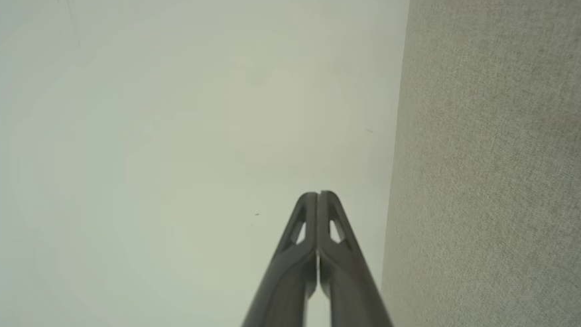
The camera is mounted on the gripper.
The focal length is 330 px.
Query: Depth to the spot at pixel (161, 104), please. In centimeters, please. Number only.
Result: 60.2
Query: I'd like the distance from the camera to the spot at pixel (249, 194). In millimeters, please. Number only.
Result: 654
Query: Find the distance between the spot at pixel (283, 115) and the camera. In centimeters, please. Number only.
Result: 60.7
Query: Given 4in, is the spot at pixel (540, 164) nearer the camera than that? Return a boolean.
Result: false
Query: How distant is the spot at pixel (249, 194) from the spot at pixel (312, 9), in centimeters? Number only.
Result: 34.9
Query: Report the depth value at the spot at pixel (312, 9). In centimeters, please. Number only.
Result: 55.5
